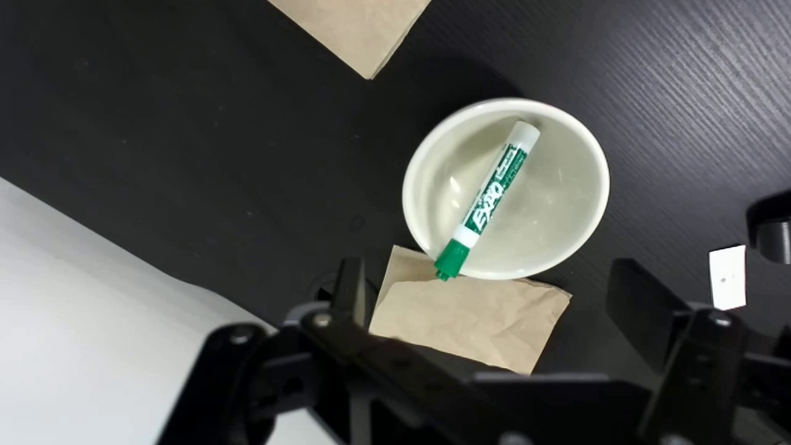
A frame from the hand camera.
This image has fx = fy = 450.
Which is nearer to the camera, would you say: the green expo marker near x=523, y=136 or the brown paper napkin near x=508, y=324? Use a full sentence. Comparing how far the green expo marker near x=523, y=136 and the brown paper napkin near x=508, y=324 are from the camera, the nearer is the green expo marker.
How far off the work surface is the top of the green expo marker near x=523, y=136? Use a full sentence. Measured up from the work surface, the highest point of the green expo marker near x=523, y=136 is at 3.2 inches.
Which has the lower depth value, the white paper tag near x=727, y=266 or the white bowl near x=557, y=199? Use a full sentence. Between the white paper tag near x=727, y=266 and the white bowl near x=557, y=199, the one closer to the camera is the white bowl.
